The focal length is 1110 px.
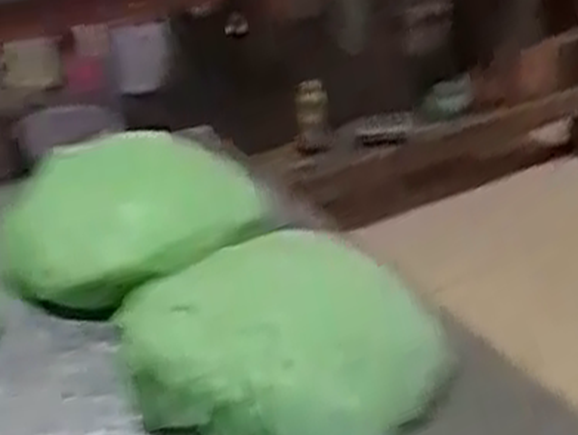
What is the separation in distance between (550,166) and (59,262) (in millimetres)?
2027

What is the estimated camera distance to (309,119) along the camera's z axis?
2.797 meters

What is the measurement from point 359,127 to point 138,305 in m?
1.539

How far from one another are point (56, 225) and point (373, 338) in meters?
0.394

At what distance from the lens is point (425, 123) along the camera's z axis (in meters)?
2.552

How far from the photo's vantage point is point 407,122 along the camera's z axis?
2551mm

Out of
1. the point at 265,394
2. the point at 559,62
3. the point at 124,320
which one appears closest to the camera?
the point at 265,394

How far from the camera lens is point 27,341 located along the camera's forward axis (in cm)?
97.1

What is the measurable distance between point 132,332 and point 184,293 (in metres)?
0.063

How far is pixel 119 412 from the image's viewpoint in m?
0.875

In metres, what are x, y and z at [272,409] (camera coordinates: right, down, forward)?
(-0.012, 0.140, 0.815)

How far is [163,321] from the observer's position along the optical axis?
2.938 feet

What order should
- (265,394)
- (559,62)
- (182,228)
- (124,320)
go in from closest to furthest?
1. (265,394)
2. (124,320)
3. (182,228)
4. (559,62)

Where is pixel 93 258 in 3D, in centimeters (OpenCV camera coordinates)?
(-18.9, 4.0, 106.6)

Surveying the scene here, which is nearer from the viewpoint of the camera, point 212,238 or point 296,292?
point 296,292

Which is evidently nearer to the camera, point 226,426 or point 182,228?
point 226,426

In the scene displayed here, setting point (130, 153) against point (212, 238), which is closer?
point (212, 238)

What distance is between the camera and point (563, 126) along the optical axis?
2.784 meters

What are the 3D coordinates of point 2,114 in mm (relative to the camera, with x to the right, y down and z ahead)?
(-654, -234, 2484)

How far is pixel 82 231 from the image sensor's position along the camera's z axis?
1070mm

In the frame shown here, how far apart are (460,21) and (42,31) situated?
1246 millimetres

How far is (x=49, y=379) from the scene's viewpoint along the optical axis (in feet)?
3.077

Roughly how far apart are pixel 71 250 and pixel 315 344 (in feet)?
1.068
